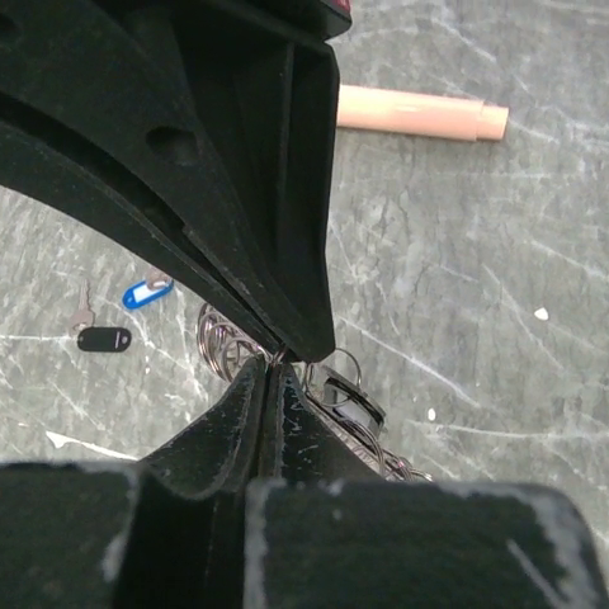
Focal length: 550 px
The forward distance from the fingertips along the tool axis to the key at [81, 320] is 8.5in.
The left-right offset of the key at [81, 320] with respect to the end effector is 7.3in to the left.
